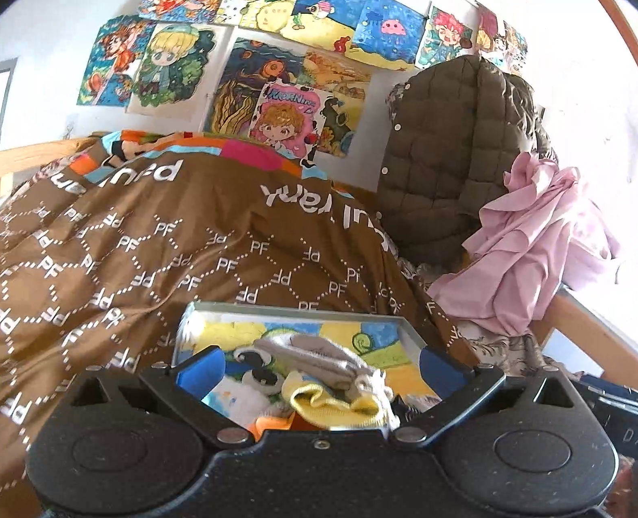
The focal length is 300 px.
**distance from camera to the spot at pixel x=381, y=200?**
83.5cm

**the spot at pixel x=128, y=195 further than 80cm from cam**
no

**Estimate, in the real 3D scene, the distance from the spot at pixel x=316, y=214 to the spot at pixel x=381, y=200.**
29.9cm

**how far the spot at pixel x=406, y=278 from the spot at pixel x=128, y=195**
57.4cm

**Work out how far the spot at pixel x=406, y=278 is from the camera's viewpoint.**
61.0cm

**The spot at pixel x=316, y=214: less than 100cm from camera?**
yes

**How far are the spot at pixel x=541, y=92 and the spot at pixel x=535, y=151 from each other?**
92.9cm

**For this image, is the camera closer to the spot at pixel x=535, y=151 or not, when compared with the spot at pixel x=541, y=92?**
yes

